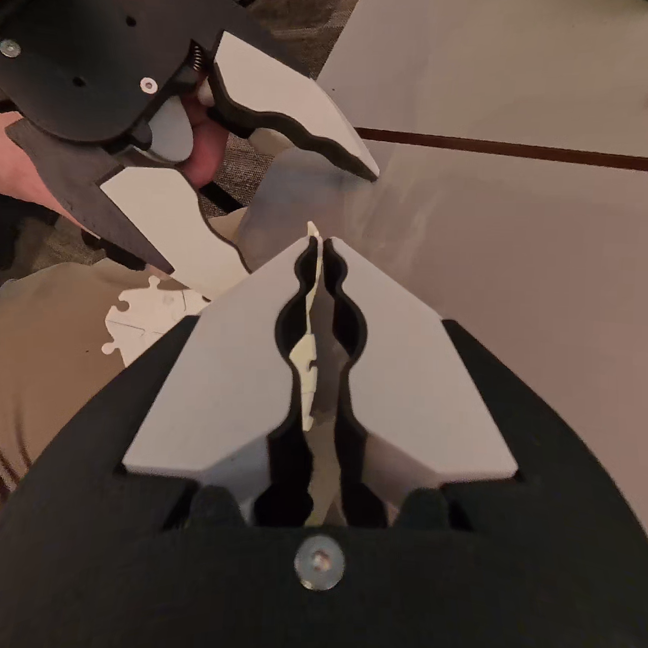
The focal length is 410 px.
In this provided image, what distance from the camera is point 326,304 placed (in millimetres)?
199

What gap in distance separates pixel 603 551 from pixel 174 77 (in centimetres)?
18.1

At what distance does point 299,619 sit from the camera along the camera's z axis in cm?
4.9

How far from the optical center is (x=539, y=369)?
0.152m

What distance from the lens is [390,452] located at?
0.070 metres

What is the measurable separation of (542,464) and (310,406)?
0.117 metres

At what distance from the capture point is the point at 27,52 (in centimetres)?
12.7

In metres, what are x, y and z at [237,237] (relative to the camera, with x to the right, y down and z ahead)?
(-0.052, -0.053, 0.239)

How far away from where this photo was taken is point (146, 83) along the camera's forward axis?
0.142 meters

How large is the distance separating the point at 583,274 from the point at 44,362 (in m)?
0.366

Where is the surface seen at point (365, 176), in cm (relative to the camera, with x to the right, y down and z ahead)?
(2.1, -7.6, 20.1)

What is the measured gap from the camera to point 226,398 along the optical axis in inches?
3.03

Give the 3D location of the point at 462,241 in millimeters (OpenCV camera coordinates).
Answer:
(60, -37, 177)

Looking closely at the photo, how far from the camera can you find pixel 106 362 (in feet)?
1.066

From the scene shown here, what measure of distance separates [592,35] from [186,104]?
0.196 meters

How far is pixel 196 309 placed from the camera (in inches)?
7.18

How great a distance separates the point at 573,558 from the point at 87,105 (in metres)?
0.177
